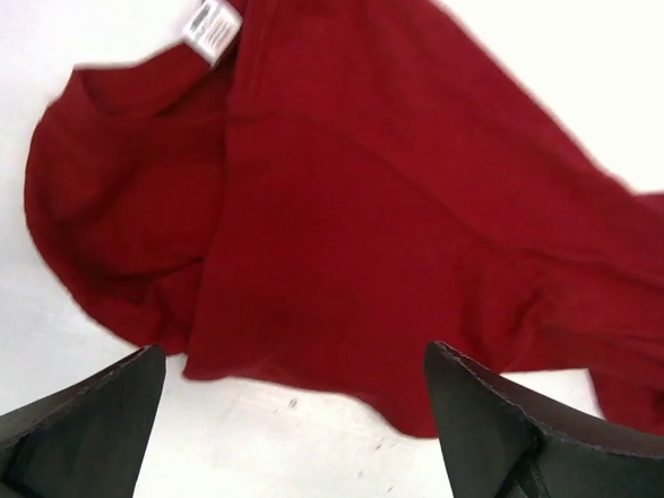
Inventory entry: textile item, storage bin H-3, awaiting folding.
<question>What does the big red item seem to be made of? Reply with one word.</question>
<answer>Fabric</answer>
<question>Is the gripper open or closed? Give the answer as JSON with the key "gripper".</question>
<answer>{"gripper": "open"}</answer>
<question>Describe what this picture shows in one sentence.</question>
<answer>A crumpled dark red piece of cloth with a small white tag lies on a white surface, with two dark gripper fingers at the bottom of the view.</answer>
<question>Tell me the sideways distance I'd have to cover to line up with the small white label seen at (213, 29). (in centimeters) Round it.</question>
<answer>left by 5</answer>
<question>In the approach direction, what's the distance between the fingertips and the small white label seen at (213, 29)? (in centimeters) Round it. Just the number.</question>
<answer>16</answer>
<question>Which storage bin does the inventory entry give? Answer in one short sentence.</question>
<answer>The storage bin is H-3.</answer>
